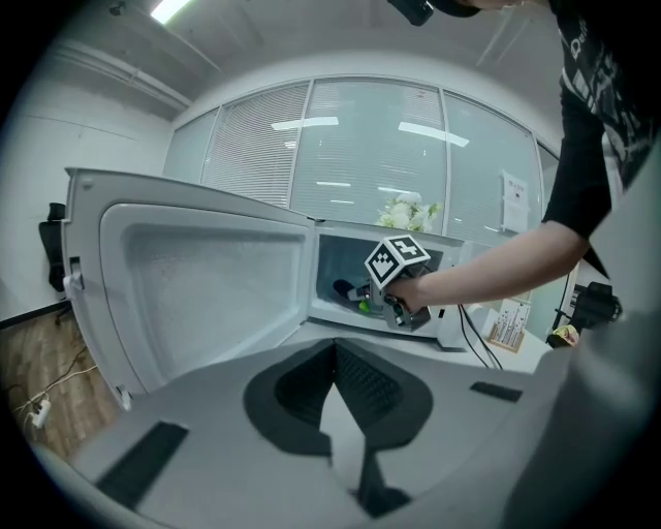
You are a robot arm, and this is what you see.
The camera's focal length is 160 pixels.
[INFO] how much farther the surface at 270,297 is than the surface at 234,249: 3.1 inches
[INFO] d(the surface at 234,249, the surface at 375,337): 13.3 inches
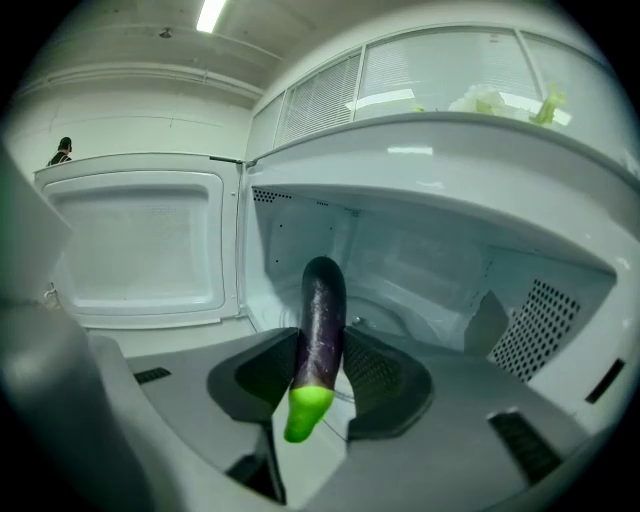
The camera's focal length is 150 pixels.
[INFO] how much farther the surface at 437,296 is than the dark purple eggplant at pixel 320,321: 6.2 inches
[INFO] d(the surface at 369,372, the dark purple eggplant at pixel 320,321): 1.8 inches
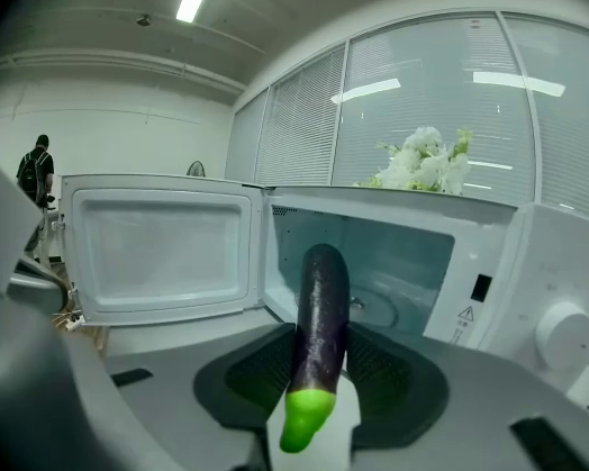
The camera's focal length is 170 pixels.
[INFO] how much farther the surface at 325,87 is than the purple eggplant at pixel 323,306: 37.6 inches
[INFO] d(the surface at 210,133, the purple eggplant at pixel 323,306): 124.0 inches
